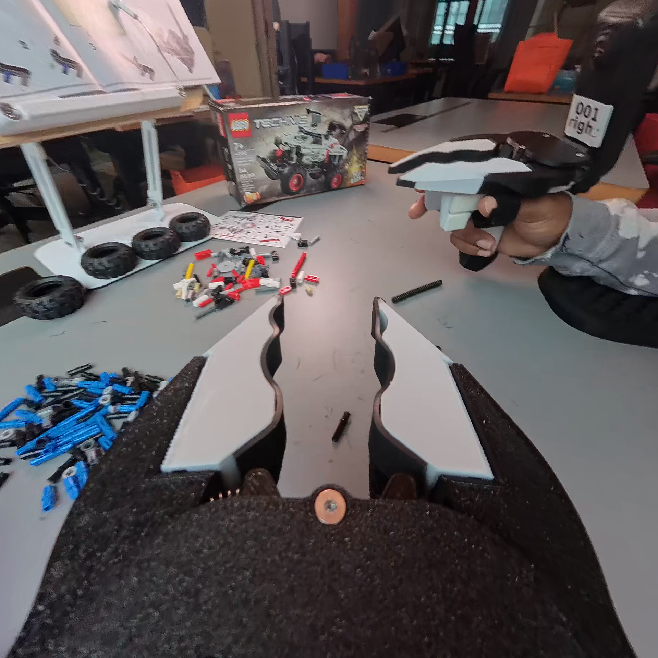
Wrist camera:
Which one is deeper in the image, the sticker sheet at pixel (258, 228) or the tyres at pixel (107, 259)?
The sticker sheet.
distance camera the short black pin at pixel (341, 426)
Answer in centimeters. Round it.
About 20 centimeters.
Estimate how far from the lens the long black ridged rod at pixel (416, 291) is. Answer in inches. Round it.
About 12 inches.
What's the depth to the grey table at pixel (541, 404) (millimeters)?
About 222 millimeters.
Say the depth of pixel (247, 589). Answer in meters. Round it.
About 0.04 meters.
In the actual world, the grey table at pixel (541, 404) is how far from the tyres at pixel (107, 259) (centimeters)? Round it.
About 46 centimeters.
